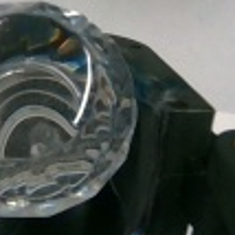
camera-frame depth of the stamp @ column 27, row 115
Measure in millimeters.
91 millimeters

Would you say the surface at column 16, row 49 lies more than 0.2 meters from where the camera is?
no

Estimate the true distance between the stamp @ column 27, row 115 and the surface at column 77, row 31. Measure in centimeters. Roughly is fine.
2 centimeters

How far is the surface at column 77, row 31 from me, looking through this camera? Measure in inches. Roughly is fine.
4 inches

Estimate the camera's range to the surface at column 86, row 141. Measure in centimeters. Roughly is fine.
9 centimeters

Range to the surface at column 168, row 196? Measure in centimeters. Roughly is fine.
9 centimeters

